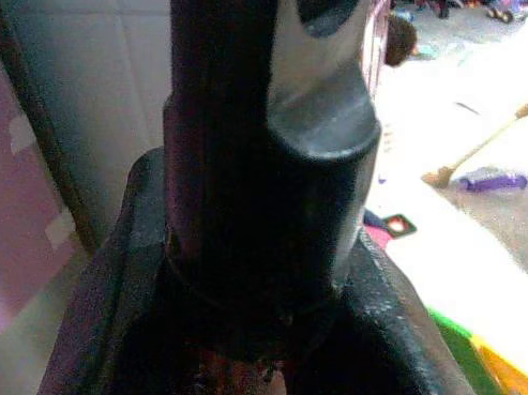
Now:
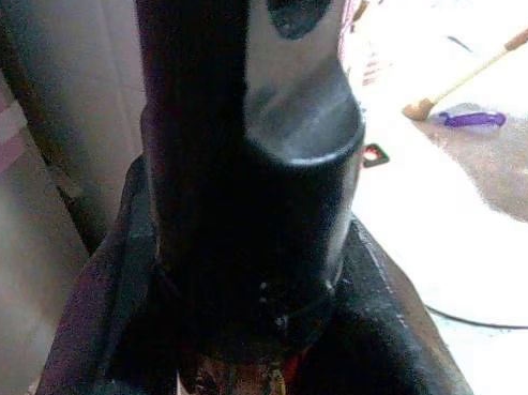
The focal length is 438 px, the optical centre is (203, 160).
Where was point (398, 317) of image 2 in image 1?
on the gripper
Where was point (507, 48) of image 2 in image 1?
[517, 116]
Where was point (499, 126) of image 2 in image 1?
[521, 188]
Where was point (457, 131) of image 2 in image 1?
[480, 195]
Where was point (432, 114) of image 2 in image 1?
[452, 180]
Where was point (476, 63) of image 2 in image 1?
[488, 128]
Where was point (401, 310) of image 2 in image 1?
on the gripper
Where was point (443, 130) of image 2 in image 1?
[466, 195]
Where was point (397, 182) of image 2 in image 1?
[428, 252]
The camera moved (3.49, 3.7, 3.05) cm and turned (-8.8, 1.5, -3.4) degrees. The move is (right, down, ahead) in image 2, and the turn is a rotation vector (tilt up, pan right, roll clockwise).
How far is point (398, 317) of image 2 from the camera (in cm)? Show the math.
Same point in image 1: it moves with the camera, so can't triangulate
Depth by eye ≈ 5.7 cm
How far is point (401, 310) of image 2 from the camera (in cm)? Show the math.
Same point in image 1: it moves with the camera, so can't triangulate
Depth by eye ≈ 5.8 cm
